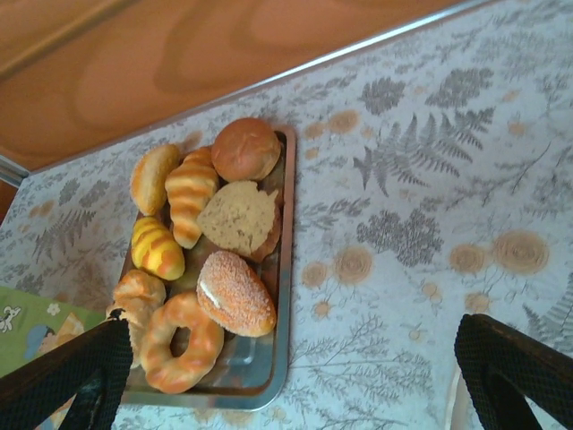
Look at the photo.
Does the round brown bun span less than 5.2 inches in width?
yes
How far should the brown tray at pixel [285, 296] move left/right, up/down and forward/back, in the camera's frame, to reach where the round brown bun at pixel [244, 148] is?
left 2.0 inches, up 6.6 inches and forward 2.9 inches
